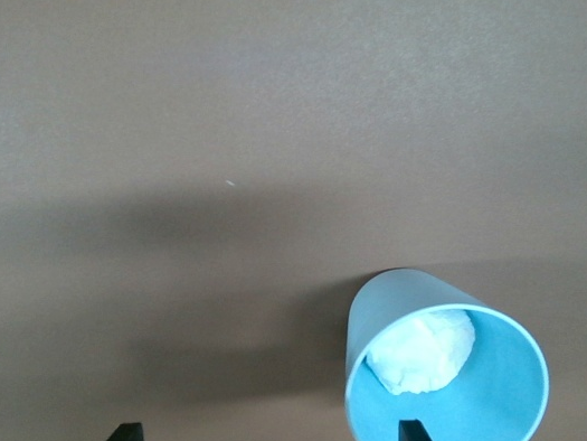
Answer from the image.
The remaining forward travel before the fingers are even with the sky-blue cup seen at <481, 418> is 0.015 m.
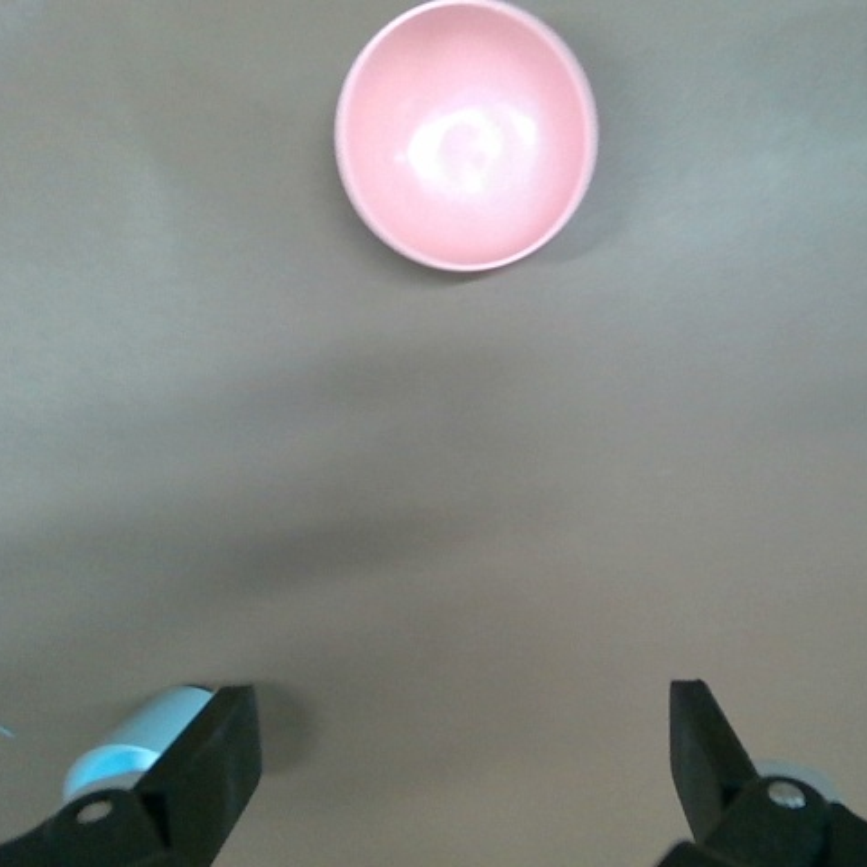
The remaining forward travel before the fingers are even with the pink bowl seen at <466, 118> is 0.256 m.
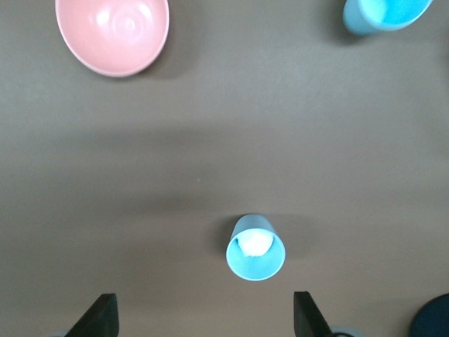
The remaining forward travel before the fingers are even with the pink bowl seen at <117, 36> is 0.253 m.
